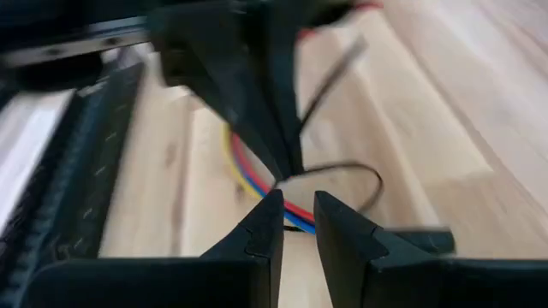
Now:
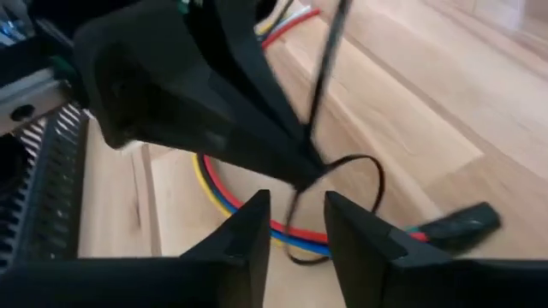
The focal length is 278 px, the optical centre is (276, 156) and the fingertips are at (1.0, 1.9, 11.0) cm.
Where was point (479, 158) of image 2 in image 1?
[485, 171]
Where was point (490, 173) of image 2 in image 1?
[490, 188]
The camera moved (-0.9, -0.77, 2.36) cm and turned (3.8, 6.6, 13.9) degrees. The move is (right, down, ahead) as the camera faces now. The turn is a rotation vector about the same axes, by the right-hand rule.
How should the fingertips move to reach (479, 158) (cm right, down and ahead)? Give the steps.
In image 1: (485, 171)
Lens distortion: small
Corrected for the turn = (485, 171) rotated by (-3.8, -6.6, -13.9) degrees = (439, 144)
Shift in x = 439 - 479 = -40 px
Pixels from centre = 439 - 276 = 163 px
Depth = (focal length * move right - pixels from centre * move ahead) / shift = (278 * (-0.9) - 163 * 2.36) / (-40) = (-250.2 - 384.68) / (-40) = -634.88 / (-40) = 15.9 cm
Right of the camera ~ 11.8 cm
Down from the camera ~ 0.1 cm
Offset = (right, down, depth) - fingertips = (11.8, 0.1, 15.9) - (1.0, 1.9, 11.0) = (10.8, -1.8, 4.9) cm
Would the fingertips close on that exact spot? no
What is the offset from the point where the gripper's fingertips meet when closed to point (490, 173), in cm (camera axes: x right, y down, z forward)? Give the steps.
In image 1: (490, 188)
Lens distortion: small
Corrected for the turn = (490, 188) rotated by (-3.8, -6.6, -13.9) degrees = (447, 158)
Shift in x = 447 - 490 = -43 px
Pixels from centre = 447 - 276 = 171 px
Depth = (focal length * move right - pixels from centre * move ahead) / shift = (278 * (-0.9) - 171 * 2.36) / (-43) = (-250.2 - 403.56) / (-43) = -653.76 / (-43) = 15.2 cm
Right of the camera ~ 11.9 cm
Down from the camera ~ 0.9 cm
Offset = (right, down, depth) - fingertips = (11.9, 0.9, 15.2) - (1.0, 1.9, 11.0) = (10.9, -1.0, 4.2) cm
Would the fingertips close on that exact spot? no
